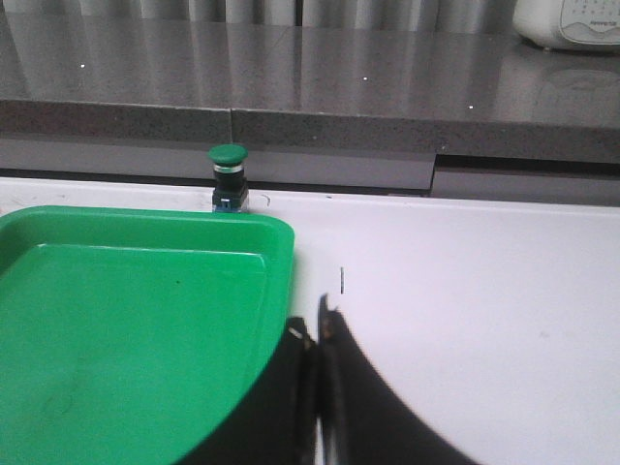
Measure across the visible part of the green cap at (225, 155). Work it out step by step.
Actual size: about 3.6 cm
Edge pixels: (208, 155), (247, 155)
Apparent size = 247 - 208 = 39 px
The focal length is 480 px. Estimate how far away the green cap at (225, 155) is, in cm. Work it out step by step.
Depth = focal length * actual size / apparent size = 480 * 3.6 / 39 = 44.3 cm
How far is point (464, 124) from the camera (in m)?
0.499
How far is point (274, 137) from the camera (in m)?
0.519
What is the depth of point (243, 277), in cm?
40.5
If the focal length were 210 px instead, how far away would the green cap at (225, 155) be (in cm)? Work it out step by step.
Depth = focal length * actual size / apparent size = 210 * 3.6 / 39 = 19.4 cm
